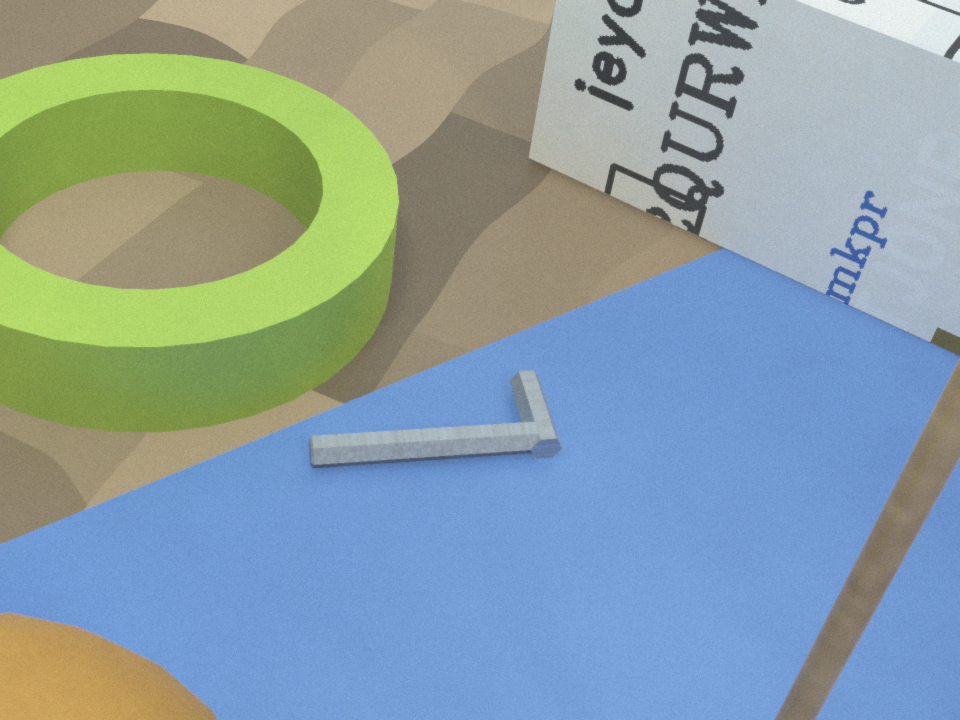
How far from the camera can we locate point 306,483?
0.845ft

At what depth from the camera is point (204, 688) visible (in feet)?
0.724

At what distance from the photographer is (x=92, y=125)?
31.3cm

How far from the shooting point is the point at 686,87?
1.025 ft

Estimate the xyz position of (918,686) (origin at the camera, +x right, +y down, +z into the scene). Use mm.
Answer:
(82, 61, 239)

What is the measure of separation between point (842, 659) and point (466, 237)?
190mm

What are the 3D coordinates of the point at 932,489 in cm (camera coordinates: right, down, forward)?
(4.7, 1.3, 13.2)

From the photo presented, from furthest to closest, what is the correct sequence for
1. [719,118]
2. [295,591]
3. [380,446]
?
[719,118]
[380,446]
[295,591]

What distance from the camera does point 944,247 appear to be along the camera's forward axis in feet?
0.977

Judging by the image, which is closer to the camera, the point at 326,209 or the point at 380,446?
the point at 380,446

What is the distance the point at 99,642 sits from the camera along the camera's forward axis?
0.513 feet

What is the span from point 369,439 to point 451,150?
119 millimetres

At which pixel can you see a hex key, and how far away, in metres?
[449, 439], 0.263 metres

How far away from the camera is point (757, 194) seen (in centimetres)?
31.8

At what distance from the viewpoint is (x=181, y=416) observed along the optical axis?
0.262m

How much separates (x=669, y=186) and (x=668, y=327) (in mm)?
45

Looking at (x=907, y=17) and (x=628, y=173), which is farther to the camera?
(x=628, y=173)

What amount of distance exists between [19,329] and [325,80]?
0.499 feet
